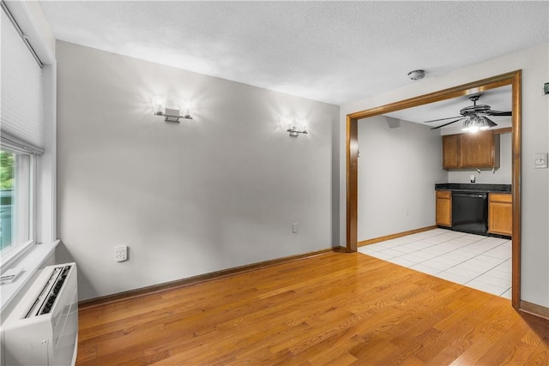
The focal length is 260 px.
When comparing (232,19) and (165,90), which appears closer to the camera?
(232,19)

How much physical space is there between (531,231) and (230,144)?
3.08 metres

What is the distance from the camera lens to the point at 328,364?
169 cm

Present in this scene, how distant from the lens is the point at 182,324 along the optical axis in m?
2.15

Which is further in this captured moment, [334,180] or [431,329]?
[334,180]

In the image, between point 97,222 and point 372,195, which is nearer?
point 97,222

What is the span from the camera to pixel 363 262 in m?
3.67

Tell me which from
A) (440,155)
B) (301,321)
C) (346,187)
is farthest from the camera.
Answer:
(440,155)

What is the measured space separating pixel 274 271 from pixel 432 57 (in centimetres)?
291

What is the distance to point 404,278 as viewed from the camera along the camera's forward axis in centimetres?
312

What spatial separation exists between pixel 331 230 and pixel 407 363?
2.51 metres

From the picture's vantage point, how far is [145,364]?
1.70m

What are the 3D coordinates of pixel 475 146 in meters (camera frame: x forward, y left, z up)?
(5.59, -4.27, 0.78)

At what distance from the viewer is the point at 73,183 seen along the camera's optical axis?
2.35 metres

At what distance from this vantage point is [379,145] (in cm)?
488

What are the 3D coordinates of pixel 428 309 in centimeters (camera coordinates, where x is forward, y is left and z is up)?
(238, -139, -115)

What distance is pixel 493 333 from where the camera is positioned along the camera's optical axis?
79.8 inches

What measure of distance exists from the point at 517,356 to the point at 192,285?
2.78m

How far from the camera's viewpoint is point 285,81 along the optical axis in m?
3.24

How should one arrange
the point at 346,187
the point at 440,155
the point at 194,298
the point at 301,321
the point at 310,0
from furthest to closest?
the point at 440,155 → the point at 346,187 → the point at 194,298 → the point at 301,321 → the point at 310,0

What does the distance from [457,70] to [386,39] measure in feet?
3.82

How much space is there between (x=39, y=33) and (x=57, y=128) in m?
0.78

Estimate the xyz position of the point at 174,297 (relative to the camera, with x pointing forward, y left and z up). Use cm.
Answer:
(263, 100, -114)
